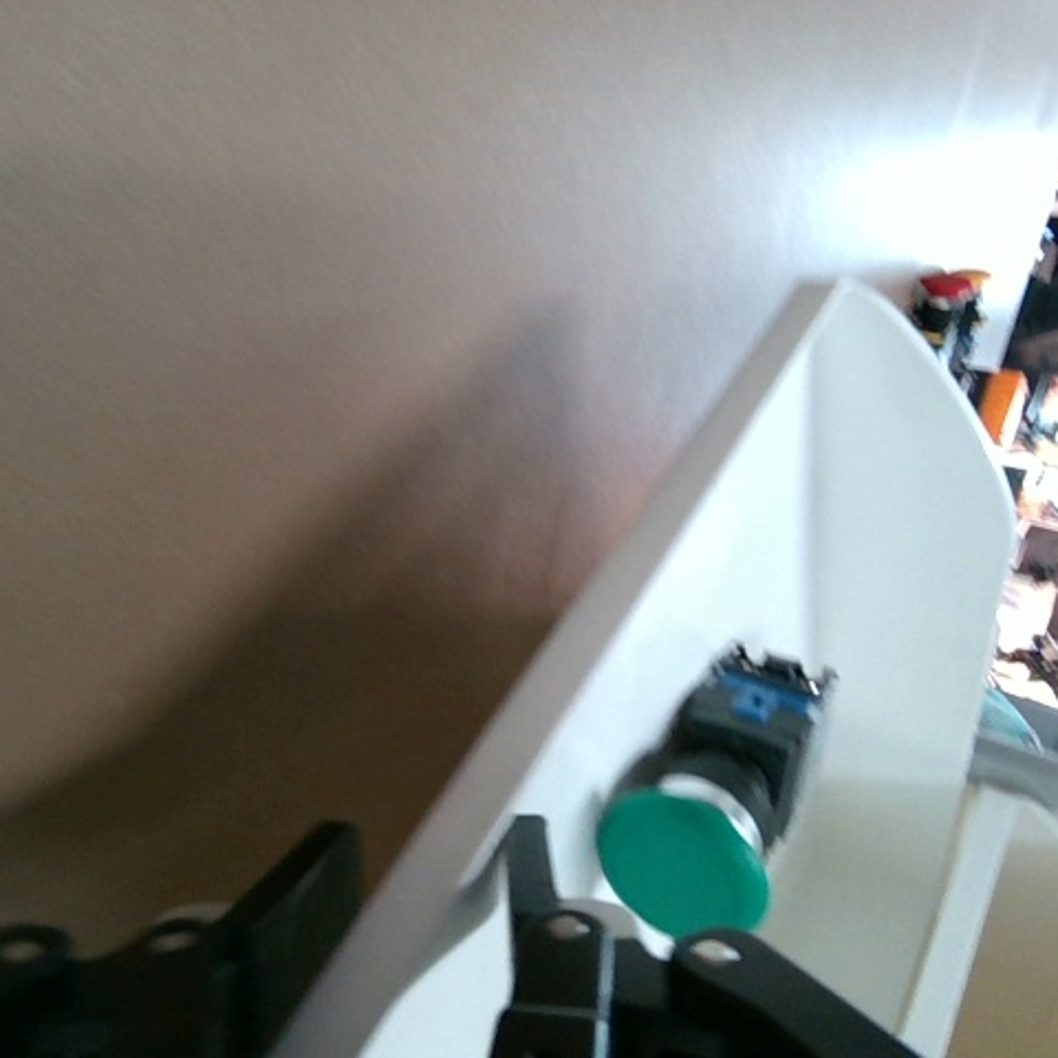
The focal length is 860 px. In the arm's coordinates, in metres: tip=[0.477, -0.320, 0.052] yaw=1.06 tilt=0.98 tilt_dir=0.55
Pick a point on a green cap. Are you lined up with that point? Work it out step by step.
Green cap: at (675, 858)
Spot straight below the gripper: (236, 741)
Error right in the picture ~ 0.037 m
Error up in the picture ~ -0.010 m
Picture right, in the arm's axes = (cos(yaw), sin(yaw)) = (cos(1.06), sin(1.06)) = (0.489, 0.872)
Picture up, in the arm's axes = (-sin(yaw), cos(yaw)) = (-0.872, 0.489)
Move = error right * picture right + error up * picture up = 0.037 * (0.489, 0.872) + (-0.010) * (-0.872, 0.489) = (0.027, 0.027) m
New position = tip + move = (0.477, -0.320) + (0.027, 0.027) = (0.504, -0.293) m
Length of the move = sqrt(0.027**2 + 0.027**2) = 0.038 m
Lined up (within 0.02 m)? 0.038 >= 0.02, so no
